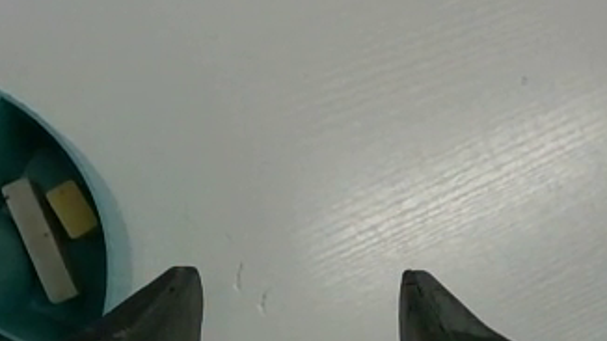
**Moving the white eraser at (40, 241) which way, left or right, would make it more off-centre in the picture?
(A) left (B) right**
A

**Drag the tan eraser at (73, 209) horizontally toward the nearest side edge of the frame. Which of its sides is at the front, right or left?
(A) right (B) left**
B

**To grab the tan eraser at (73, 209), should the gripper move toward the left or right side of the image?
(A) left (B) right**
A

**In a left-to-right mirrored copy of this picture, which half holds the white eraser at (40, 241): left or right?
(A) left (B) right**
B

